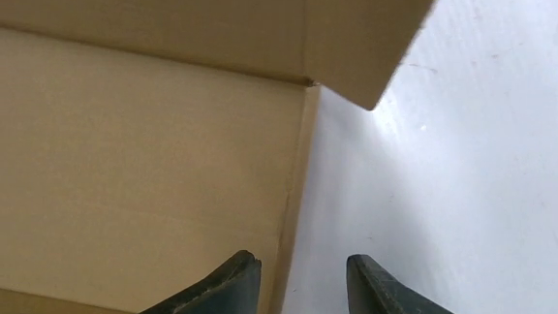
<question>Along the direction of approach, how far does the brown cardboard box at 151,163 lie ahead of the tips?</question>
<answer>~5.0 centimeters</answer>
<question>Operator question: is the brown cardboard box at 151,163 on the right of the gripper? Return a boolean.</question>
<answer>false</answer>
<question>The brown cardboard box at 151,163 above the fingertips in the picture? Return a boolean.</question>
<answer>true</answer>
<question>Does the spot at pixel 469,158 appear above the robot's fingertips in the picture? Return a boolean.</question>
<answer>true</answer>
